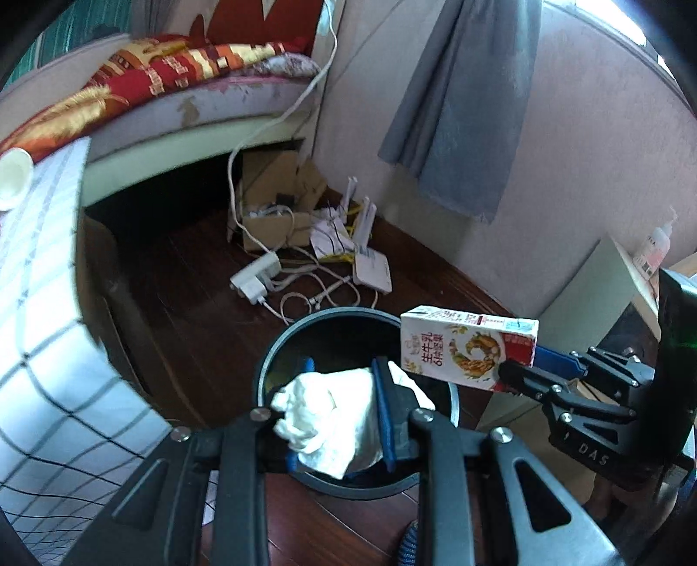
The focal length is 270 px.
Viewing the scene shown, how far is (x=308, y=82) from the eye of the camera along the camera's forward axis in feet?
2.051

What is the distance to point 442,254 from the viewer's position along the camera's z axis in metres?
0.766

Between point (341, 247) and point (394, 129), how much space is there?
379mm

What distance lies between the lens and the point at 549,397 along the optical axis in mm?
116

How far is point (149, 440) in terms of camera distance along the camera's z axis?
0.127 meters

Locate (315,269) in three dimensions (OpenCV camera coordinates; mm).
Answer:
(-69, -77, 732)

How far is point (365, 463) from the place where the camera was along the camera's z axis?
3.53 inches

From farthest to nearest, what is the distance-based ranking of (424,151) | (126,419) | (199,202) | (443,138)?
1. (199,202)
2. (424,151)
3. (443,138)
4. (126,419)

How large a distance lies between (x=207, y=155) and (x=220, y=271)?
0.329 m

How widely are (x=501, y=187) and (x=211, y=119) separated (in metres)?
0.693

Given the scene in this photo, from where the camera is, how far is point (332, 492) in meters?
0.202

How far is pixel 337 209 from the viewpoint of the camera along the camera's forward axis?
91.2 centimetres

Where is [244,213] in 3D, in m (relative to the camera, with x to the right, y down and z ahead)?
(-0.315, -0.276, 0.804)

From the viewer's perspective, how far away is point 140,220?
0.689 metres

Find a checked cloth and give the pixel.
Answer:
[39,305]

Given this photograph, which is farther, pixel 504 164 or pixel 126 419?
pixel 504 164

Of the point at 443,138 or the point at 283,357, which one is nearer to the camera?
the point at 283,357

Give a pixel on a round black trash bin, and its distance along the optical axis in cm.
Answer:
(279, 348), 29.8 cm

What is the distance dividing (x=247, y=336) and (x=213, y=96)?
0.599 m

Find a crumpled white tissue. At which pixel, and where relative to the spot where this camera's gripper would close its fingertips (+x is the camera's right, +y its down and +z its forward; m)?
(327,418), offset (-0.004, 0.005, -0.050)
